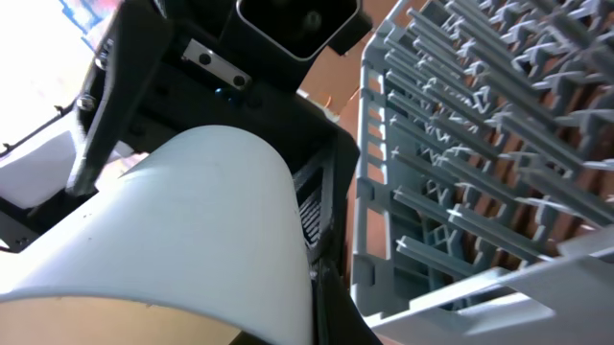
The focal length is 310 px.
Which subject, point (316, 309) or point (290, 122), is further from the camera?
point (290, 122)

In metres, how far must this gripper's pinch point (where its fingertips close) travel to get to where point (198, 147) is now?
0.06

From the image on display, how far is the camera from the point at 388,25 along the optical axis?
537mm

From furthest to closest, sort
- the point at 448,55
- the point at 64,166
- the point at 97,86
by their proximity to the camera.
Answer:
the point at 448,55, the point at 64,166, the point at 97,86

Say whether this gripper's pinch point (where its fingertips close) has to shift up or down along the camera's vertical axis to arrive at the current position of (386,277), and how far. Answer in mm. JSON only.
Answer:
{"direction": "down", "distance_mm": 66}

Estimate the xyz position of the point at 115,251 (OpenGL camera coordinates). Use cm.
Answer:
(-3.7, -1.6, -6.1)

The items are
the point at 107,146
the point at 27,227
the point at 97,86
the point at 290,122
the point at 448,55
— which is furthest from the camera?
the point at 448,55

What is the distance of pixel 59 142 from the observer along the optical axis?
0.910 ft

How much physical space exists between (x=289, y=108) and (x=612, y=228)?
0.15 m

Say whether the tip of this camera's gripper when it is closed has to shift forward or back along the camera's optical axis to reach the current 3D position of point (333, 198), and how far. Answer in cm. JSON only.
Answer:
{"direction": "forward", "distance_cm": 4.9}

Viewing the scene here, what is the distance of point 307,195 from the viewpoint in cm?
16.9

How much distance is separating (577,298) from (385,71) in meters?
0.43

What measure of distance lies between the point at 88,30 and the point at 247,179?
992mm

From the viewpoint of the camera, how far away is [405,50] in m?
0.52

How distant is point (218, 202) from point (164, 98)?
9.8cm

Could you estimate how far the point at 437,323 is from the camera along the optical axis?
8.13 inches

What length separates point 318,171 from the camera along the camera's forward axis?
16.6 cm

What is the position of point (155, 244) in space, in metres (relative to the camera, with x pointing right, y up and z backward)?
(-0.030, -0.015, -0.063)

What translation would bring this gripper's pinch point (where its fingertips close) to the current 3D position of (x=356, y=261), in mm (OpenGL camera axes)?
(50, -51, -201)

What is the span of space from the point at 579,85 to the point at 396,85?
251 mm

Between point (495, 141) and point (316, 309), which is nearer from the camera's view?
point (316, 309)

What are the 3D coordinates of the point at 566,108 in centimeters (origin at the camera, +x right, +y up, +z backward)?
(22.1, 5.3, -25.9)

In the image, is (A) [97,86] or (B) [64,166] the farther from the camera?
(B) [64,166]

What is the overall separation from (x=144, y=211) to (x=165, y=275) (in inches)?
0.79

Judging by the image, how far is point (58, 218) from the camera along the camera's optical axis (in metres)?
0.34

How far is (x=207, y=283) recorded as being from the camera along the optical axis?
2.32 inches

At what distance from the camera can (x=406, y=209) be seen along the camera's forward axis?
1.200 feet
